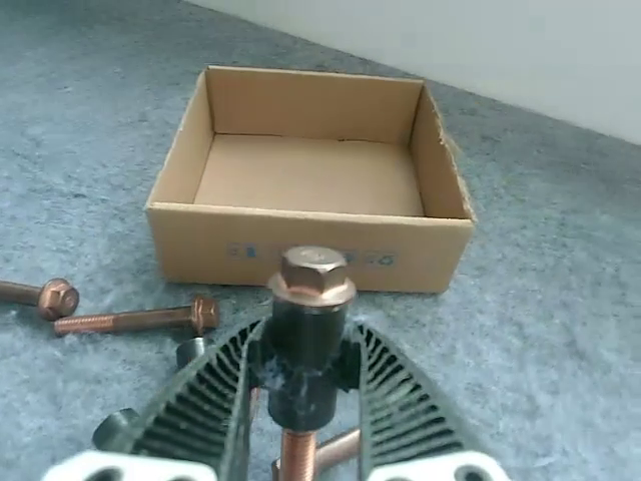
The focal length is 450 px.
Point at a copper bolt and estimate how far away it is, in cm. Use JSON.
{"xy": [56, 300], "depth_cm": 21.6}
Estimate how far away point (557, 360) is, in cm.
23.0
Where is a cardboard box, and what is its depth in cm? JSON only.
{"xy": [285, 157], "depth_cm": 32.9}
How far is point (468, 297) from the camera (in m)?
0.255
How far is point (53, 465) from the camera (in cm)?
17.8
